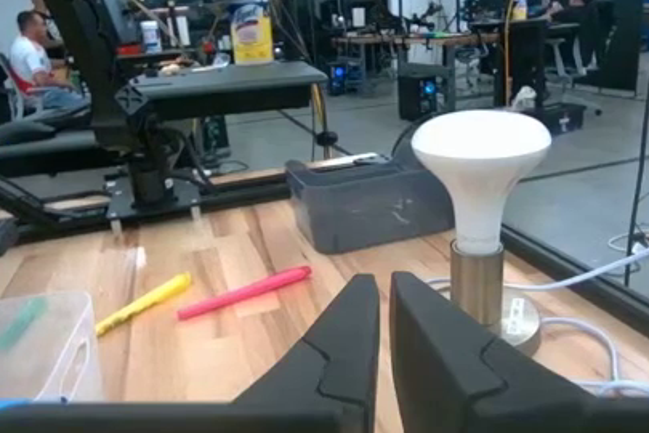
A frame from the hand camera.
Operator: A list sorted from nearest to farthest from the camera puts the pink marker located at 295,275 before the lamp located at 479,146. Is that order correct or wrong?
Robot: wrong
Operator: Would a hand coming straight in from the right edge of the frame pass the pink marker located at 295,275's horizontal position before reaching the lamp located at 479,146's?
Robot: no
Operator: If you ran a tape measure from the lens to each object, which of the lamp located at 479,146 or the pink marker located at 295,275 would give the smaller reading?
Robot: the lamp
Operator: Suppose the picture is reflected across a vertical line. Would the lamp located at 479,146 then sit to the left or right of the pink marker located at 295,275?
Robot: left
